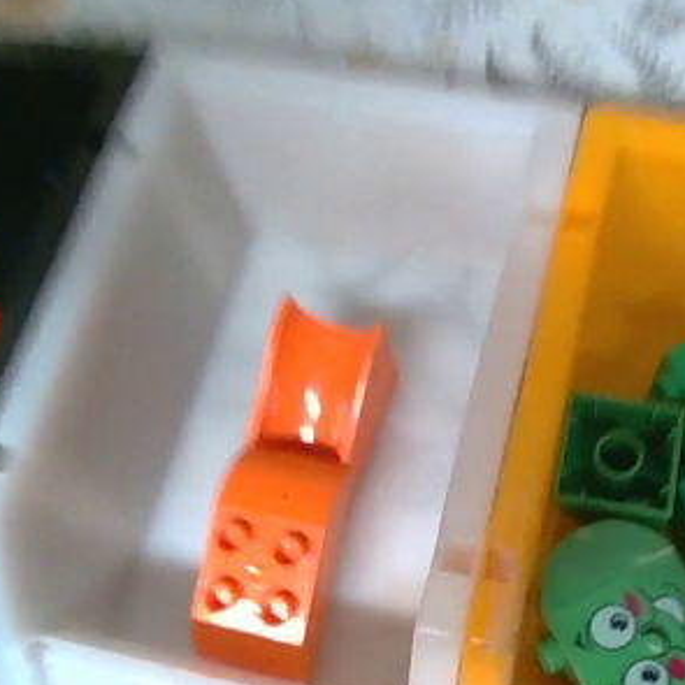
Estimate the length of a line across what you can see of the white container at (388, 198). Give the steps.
Actual span ≈ 12.1 cm
Edge pixels: (12, 363), (501, 463)
Apparent span = √((501 − 12)² + (463 − 363)²) = 499 px
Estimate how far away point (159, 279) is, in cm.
25.7
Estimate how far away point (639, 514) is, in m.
0.238
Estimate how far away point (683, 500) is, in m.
0.240
